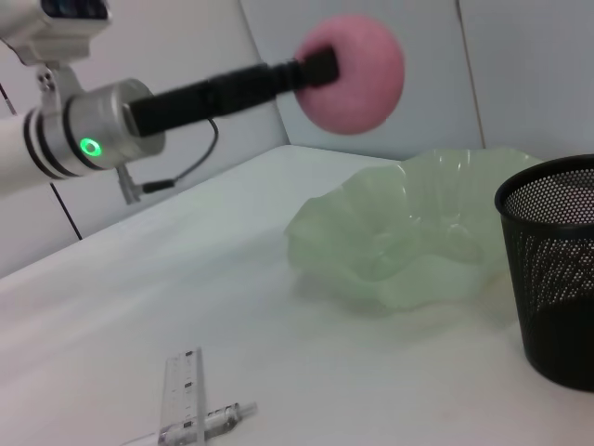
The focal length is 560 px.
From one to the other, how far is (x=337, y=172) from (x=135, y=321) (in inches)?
13.04

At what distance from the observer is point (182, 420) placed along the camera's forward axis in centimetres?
37.8

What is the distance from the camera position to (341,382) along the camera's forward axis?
1.211ft

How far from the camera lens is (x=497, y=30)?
1.709 ft

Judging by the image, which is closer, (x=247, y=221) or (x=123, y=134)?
(x=123, y=134)

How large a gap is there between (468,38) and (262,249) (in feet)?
0.966

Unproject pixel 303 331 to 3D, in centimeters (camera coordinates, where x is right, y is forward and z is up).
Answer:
(0.0, 43.4, -8.2)

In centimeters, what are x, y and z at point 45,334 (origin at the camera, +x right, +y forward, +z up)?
(-25.8, 56.9, -10.9)

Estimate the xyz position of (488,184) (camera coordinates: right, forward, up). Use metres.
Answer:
(0.158, 0.483, 0.035)

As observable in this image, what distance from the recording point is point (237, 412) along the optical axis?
366 millimetres

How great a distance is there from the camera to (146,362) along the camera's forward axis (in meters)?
0.463

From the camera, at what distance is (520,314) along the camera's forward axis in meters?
0.323

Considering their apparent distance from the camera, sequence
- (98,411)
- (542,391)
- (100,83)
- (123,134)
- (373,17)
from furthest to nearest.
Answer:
1. (100,83)
2. (373,17)
3. (98,411)
4. (123,134)
5. (542,391)

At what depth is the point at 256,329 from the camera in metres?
0.457

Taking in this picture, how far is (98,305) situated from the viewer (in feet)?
1.941

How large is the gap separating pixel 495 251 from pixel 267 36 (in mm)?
534

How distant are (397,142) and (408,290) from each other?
0.361m

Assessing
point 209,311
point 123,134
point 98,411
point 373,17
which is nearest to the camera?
point 123,134

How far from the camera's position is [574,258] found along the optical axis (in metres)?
0.268

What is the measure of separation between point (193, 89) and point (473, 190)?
0.888ft

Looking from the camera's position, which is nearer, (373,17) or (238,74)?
(238,74)

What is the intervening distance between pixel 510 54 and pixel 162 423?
43.0 centimetres

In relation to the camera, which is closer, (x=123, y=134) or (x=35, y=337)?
(x=123, y=134)
